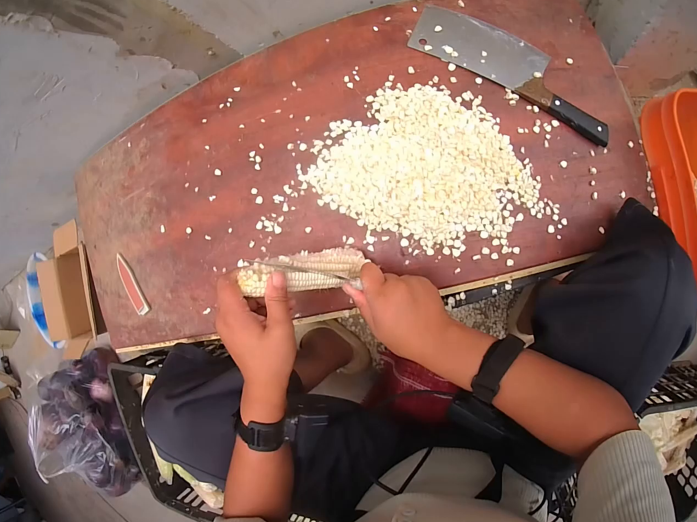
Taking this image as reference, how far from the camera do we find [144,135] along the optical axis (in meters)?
0.466

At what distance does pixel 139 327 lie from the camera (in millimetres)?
516

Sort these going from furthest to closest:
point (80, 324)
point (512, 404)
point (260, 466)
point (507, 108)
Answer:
point (80, 324) → point (507, 108) → point (260, 466) → point (512, 404)

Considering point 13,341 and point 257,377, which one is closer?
point 257,377

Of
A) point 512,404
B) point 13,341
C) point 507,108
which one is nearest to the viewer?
point 512,404

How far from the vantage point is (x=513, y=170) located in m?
0.367

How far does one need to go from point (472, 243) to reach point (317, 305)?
0.216 metres

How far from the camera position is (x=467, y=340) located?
0.317 metres

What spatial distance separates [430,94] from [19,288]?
1.912m

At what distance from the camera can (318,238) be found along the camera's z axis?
43.1cm

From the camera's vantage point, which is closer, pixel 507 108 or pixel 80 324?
pixel 507 108

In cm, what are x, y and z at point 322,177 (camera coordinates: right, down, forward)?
(-3.2, -10.6, 41.5)

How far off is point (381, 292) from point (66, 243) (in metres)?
0.879

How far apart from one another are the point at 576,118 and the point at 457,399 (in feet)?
1.206

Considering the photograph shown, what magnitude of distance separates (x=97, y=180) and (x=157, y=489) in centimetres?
80.9

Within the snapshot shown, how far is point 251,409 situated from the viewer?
0.298 m

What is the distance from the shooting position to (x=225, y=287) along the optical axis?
0.294m

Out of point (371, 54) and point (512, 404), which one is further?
point (371, 54)

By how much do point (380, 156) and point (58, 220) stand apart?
3.210ft

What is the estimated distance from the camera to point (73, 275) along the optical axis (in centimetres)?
69.2

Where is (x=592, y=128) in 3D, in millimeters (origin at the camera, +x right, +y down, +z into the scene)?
(318, -171, 320)

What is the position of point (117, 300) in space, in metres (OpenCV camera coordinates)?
(-0.431, 0.070, 0.521)

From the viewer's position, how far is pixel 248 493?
28.9cm
